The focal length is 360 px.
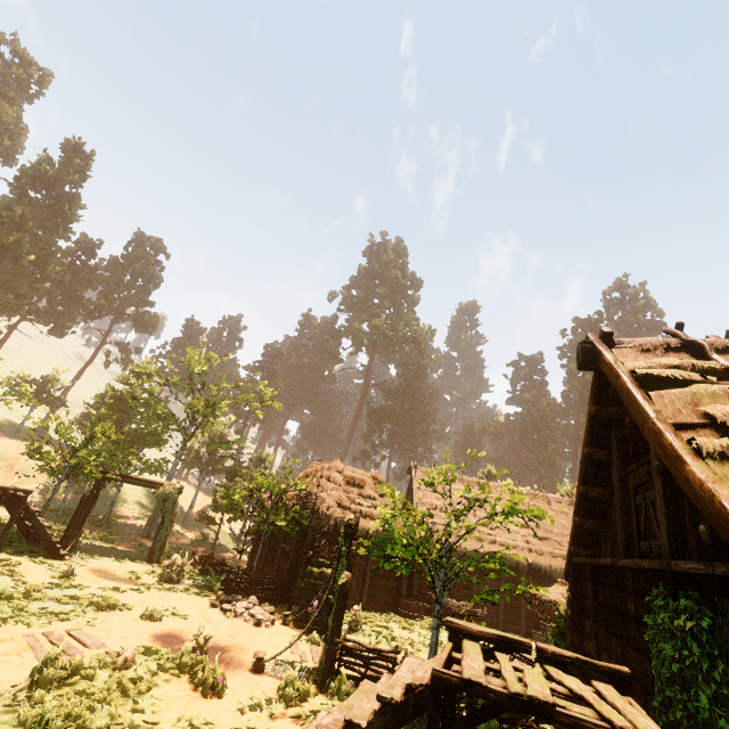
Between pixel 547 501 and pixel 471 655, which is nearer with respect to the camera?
pixel 471 655

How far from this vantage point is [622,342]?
24.1 feet

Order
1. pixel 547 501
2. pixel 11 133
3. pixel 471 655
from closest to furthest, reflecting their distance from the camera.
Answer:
pixel 471 655 → pixel 547 501 → pixel 11 133

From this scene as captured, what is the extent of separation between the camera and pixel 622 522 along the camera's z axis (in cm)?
697

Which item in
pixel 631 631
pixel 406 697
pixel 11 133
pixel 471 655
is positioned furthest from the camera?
pixel 11 133

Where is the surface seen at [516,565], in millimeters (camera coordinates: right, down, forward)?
(8122, 10738, 19469)

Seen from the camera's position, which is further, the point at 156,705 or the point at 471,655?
the point at 156,705

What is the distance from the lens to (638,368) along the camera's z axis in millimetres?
6160

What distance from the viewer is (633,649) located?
5477mm

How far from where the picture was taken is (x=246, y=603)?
1287cm

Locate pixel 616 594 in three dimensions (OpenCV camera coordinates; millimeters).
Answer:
(4388, 3992, 6340)

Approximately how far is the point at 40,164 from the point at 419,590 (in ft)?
181

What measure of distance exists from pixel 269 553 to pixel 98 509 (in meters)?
22.8

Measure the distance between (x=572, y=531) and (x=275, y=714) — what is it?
7.61 meters

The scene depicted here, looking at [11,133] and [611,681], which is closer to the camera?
[611,681]

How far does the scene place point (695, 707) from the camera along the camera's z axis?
3742 millimetres

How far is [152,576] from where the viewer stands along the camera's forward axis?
49.9 ft

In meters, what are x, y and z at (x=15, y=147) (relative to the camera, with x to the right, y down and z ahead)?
(-41.28, -25.65, 43.09)

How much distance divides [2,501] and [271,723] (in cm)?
1370

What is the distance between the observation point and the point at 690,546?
15.5ft

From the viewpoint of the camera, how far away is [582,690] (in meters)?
4.05

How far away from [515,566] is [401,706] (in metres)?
18.7

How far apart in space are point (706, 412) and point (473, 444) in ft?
208
